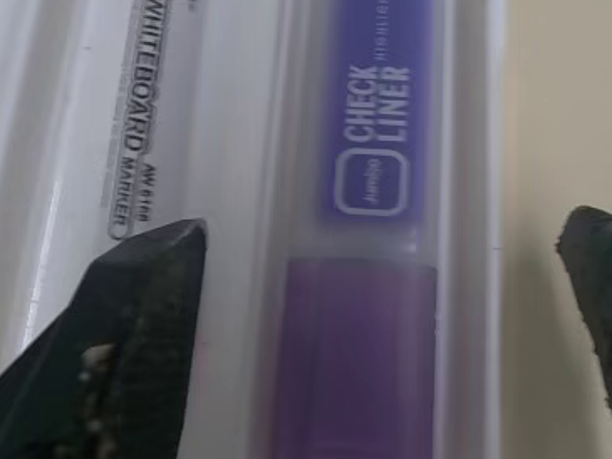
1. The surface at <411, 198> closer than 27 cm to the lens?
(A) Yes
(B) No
(A) Yes
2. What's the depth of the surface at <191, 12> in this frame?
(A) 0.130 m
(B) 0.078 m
(A) 0.130 m
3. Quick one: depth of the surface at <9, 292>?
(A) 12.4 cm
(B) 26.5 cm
(A) 12.4 cm
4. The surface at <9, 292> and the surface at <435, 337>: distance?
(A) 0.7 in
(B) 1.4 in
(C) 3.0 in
(C) 3.0 in
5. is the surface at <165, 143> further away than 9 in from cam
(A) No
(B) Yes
(A) No
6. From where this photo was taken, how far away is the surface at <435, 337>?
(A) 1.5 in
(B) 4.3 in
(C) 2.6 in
(B) 4.3 in
